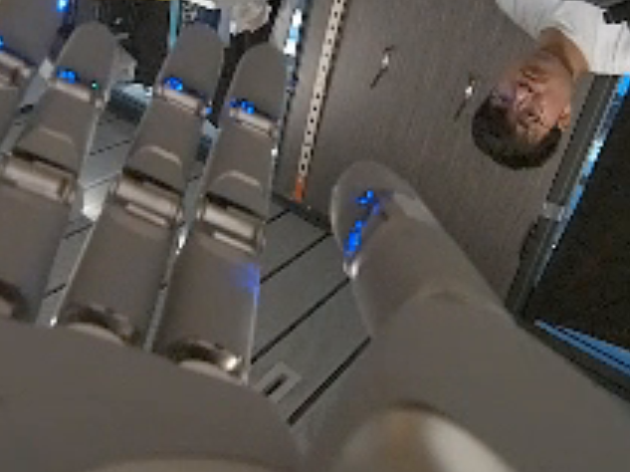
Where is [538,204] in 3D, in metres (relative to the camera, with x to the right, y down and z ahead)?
(0.702, -0.106, 2.277)

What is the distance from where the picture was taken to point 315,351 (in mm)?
2137

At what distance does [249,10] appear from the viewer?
2.301 meters

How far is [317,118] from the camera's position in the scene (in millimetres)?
2551

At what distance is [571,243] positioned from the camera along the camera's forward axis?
91.03 inches

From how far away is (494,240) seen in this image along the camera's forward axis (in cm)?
239.1

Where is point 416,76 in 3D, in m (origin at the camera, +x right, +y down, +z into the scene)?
(0.332, -0.514, 2.307)

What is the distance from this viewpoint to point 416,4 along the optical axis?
2.224 meters

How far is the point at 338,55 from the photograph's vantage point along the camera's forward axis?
2.415 metres

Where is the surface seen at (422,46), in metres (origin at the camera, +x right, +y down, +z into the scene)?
(0.347, -0.597, 2.258)

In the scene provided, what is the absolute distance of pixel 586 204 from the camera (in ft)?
7.372

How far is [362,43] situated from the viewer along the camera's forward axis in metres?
2.359
